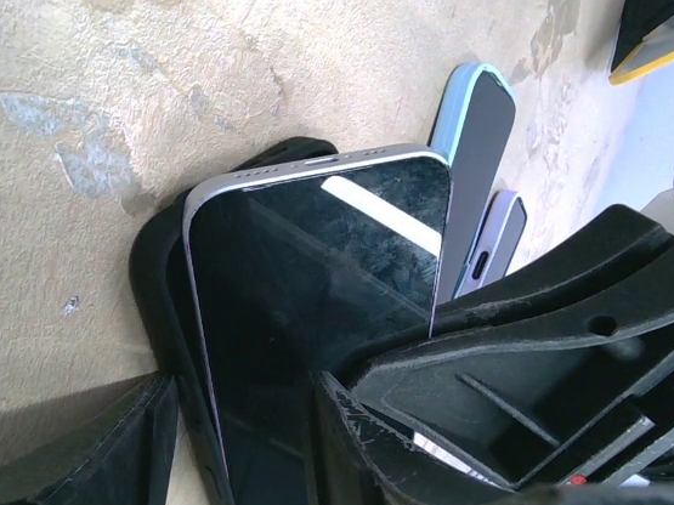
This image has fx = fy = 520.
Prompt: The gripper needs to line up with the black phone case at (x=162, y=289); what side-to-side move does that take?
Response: left by 1.7 centimetres

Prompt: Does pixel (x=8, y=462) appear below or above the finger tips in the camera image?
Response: below

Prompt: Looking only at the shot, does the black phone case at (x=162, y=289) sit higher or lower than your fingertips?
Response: higher

